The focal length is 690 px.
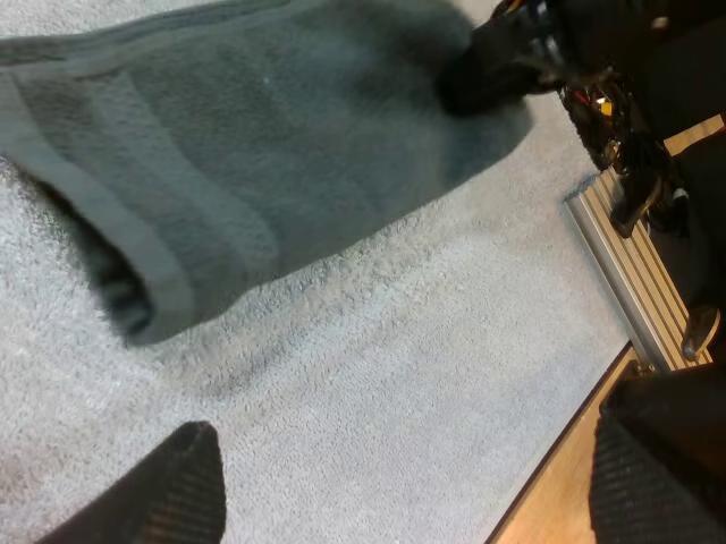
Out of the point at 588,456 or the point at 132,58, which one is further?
the point at 588,456

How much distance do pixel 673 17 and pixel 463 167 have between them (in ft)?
0.532

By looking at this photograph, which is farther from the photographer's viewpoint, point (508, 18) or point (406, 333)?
point (406, 333)

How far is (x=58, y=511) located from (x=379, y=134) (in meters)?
0.253

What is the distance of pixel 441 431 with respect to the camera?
0.381m

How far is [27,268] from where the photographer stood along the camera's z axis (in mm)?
261

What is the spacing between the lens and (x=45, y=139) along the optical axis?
273mm

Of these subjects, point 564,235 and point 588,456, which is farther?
point 564,235

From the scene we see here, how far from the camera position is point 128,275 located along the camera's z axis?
277 millimetres

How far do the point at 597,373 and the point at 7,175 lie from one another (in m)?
0.399

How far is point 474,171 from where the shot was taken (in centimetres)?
47.0

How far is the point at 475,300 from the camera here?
17.13 inches

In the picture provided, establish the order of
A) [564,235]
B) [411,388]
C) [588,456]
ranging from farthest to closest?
[564,235], [588,456], [411,388]

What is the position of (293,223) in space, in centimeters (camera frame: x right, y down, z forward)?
(-4.1, -2.9, 33.6)

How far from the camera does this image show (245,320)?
0.318 m

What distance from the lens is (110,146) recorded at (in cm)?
28.6

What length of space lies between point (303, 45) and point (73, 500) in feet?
0.836

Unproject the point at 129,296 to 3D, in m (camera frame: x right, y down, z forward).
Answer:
(-0.099, 0.005, 0.279)

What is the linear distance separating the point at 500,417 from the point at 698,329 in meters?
0.253

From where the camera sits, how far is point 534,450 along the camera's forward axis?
0.431 meters

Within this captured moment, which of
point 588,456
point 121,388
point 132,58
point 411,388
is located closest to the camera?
point 121,388

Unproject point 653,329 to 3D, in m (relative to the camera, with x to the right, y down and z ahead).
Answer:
(0.209, 0.034, 0.524)

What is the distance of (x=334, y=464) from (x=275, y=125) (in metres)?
0.171
